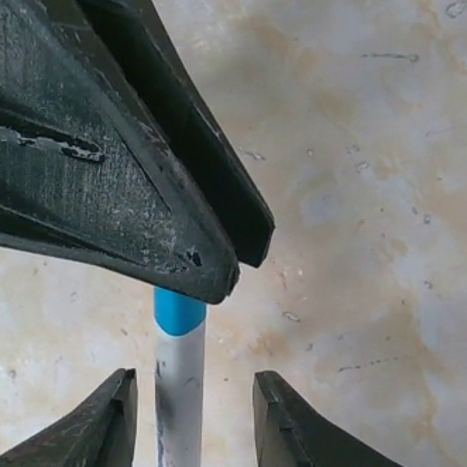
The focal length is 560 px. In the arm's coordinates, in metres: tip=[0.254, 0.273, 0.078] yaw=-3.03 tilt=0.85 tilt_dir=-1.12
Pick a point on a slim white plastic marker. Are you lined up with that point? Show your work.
Slim white plastic marker: pixel (178, 313)
Going straight down, the gripper lands at: (197, 380)
Offset right in the image ≈ 0.003 m
Offset up in the image ≈ 0.020 m
Image right, in the arm's axes = (cos(yaw), sin(yaw)) = (cos(-3.03), sin(-3.03)) = (-0.994, -0.111)
Image up, in the arm's axes = (-sin(yaw), cos(yaw)) = (0.111, -0.994)
Move = offset right * image right + offset up * image up = 0.003 * (-0.994, -0.111) + 0.020 * (0.111, -0.994) = (-0.001, -0.020) m
Target = tip + move = (0.254, 0.273) + (-0.001, -0.020) = (0.253, 0.253) m
Distance to move = sqrt((-0.001)^2 + (-0.020)^2) = 0.02002 m
Lined up (within 0.02 m)? 0.02002 >= 0.02, so no
